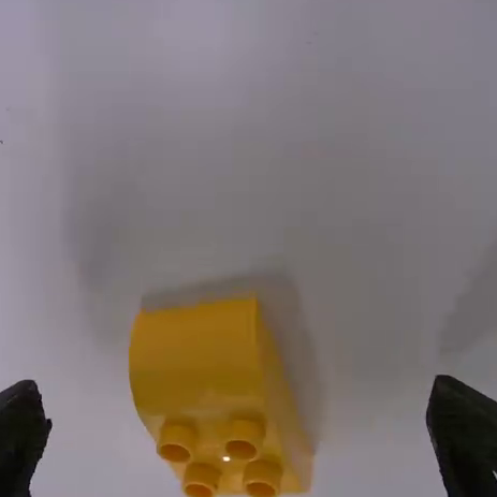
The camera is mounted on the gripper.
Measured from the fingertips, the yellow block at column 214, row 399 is 7 mm away.
